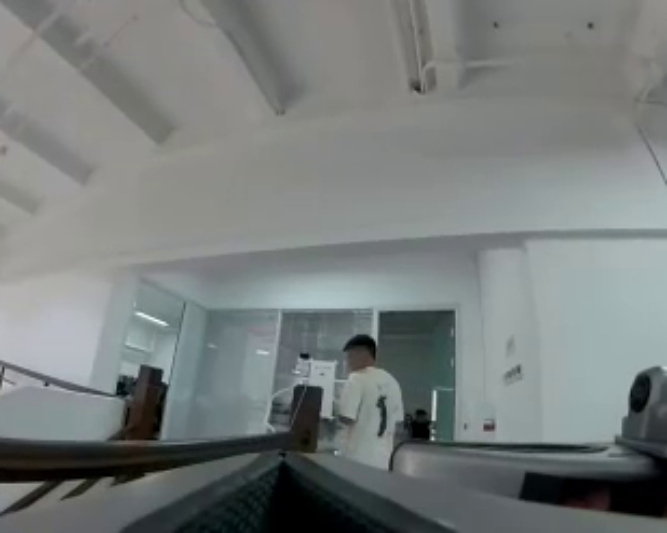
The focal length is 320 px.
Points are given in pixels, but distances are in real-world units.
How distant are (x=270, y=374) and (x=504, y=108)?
11.157 ft

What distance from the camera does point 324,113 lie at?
101.57 inches

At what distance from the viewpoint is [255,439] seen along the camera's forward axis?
3.641ft

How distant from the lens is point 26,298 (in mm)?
3185

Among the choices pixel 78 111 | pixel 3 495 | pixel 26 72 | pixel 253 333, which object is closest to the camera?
pixel 3 495

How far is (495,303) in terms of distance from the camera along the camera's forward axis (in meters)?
2.523

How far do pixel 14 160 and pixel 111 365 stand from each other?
2.886 meters

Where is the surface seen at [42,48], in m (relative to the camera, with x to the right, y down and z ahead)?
(-2.345, -1.955, 1.833)

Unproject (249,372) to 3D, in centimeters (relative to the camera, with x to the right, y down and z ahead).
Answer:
(-100.3, 128.3, 369.5)

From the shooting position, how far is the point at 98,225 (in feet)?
9.863

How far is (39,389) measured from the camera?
1382 millimetres

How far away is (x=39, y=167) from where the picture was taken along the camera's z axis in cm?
295.6

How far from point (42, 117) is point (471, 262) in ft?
15.835

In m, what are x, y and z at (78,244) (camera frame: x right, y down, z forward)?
(-2.840, -0.306, 2.997)

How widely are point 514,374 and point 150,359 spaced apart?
12.199 feet

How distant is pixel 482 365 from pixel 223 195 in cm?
282.5

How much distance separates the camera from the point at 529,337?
1.644 m

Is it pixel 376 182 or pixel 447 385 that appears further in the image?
pixel 447 385

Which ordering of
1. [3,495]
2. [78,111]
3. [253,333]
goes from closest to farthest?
[3,495], [78,111], [253,333]

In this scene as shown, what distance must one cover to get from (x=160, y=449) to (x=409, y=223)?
5.509 feet

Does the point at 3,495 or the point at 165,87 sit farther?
the point at 165,87

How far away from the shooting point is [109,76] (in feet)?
7.580

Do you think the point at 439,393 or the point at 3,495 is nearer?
the point at 3,495
